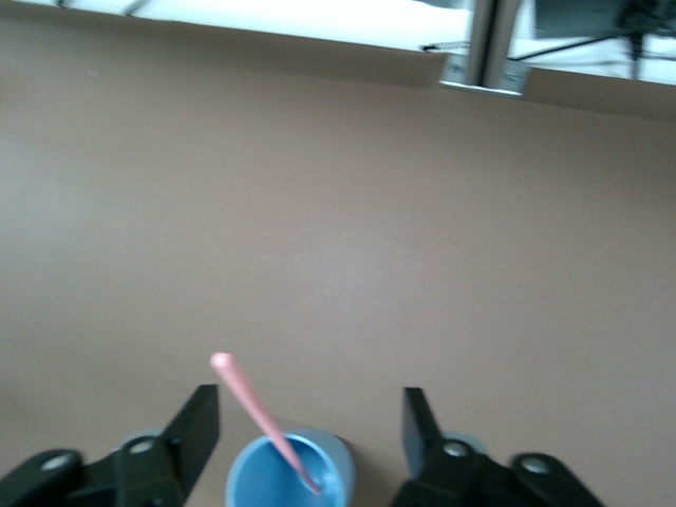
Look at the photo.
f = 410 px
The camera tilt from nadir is 20 degrees.
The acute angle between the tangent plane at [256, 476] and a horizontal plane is 78 degrees.
